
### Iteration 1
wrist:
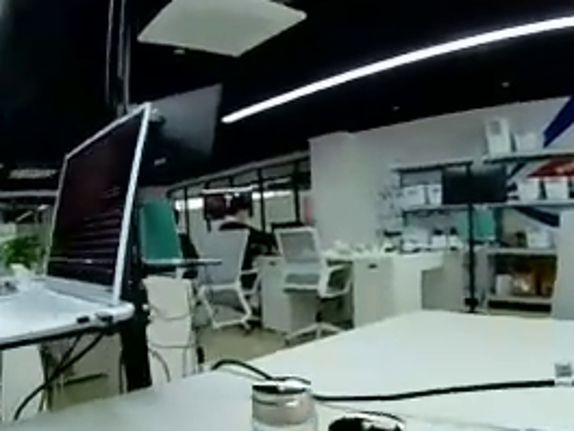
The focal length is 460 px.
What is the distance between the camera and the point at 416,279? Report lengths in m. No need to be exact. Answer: 3.5m.
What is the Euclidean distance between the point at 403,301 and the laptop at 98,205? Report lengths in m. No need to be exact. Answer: 3.0m.
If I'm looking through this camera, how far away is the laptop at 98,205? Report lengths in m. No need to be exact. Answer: 0.6m.
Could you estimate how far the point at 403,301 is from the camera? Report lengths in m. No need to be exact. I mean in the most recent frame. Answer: 3.3m.

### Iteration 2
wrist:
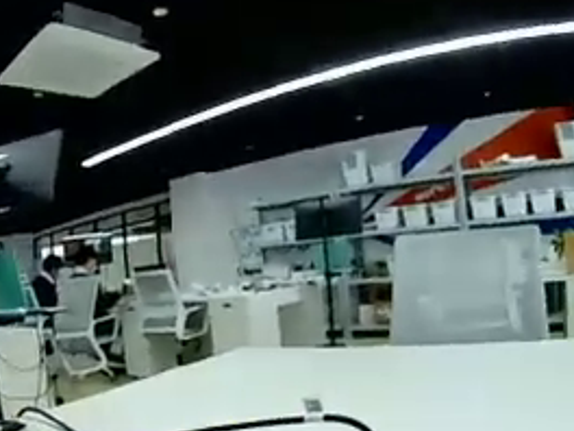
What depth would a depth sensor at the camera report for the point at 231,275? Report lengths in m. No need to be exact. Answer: 5.8m.
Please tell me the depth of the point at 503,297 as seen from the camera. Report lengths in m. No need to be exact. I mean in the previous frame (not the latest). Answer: 4.6m.
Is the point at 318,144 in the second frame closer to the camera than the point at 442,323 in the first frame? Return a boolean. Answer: False
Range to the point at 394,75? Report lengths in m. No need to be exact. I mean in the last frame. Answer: 4.5m.
